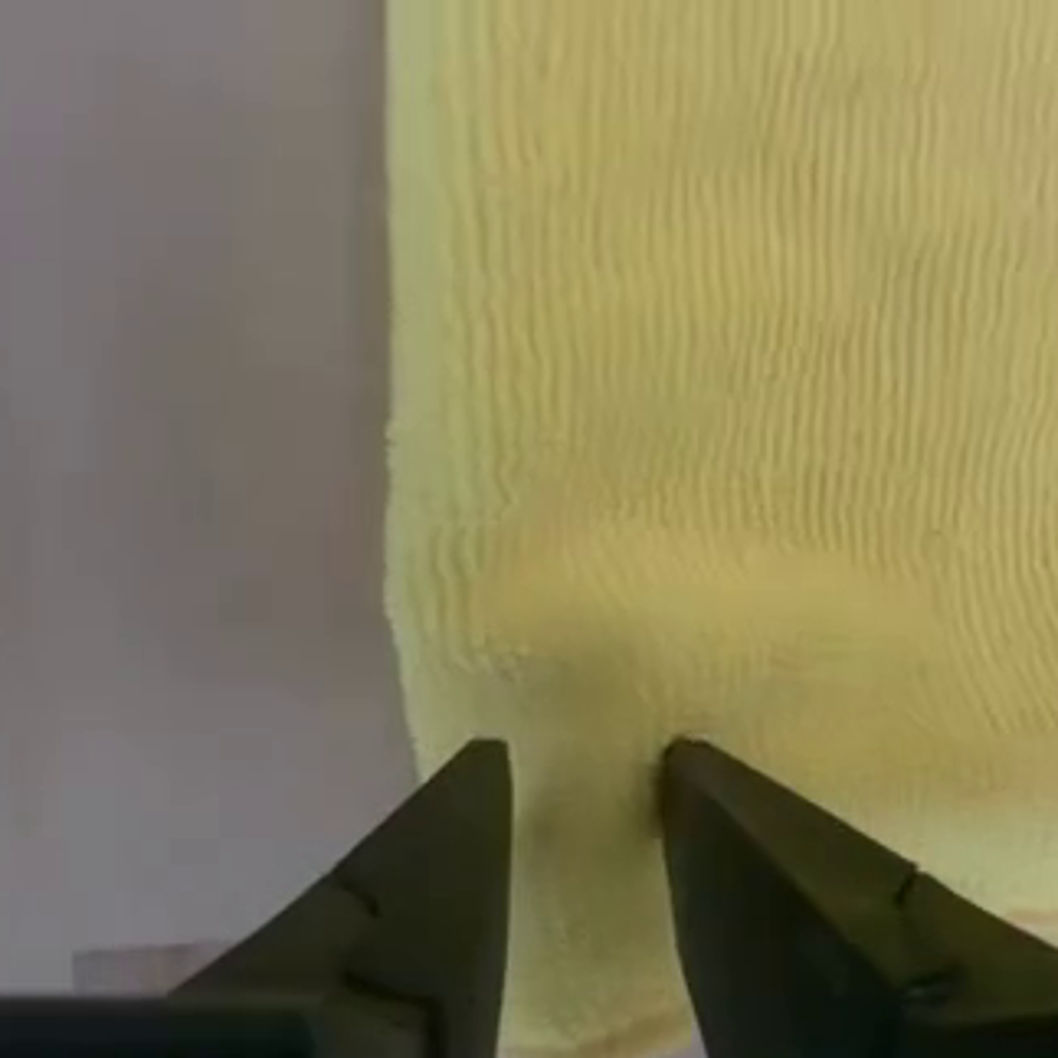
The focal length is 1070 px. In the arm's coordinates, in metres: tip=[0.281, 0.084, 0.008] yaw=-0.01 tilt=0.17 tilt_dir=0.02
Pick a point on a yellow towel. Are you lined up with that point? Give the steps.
Yellow towel: at (581, 702)
Spot straight below the gripper: (564, 730)
Gap right in the image ≈ 0.002 m
Gap up in the image ≈ 0.003 m
Image right, in the arm's axes = (cos(yaw), sin(yaw)) = (cos(-0.01), sin(-0.01)) = (1.000, -0.010)
Image up, in the arm's axes = (-sin(yaw), cos(yaw)) = (0.010, 1.000)
Move = gap right · image right + gap up · image up = 0.002 · (1.000, -0.010) + 0.003 · (0.010, 1.000) = (0.002, 0.003) m
Target = tip + move = (0.281, 0.084) + (0.002, 0.003) = (0.283, 0.087) m
Length of the move = √(0.002² + 0.003²) = 0.004 m
Lined up (within 0.02 m)? 0.004 < 0.02, so yes
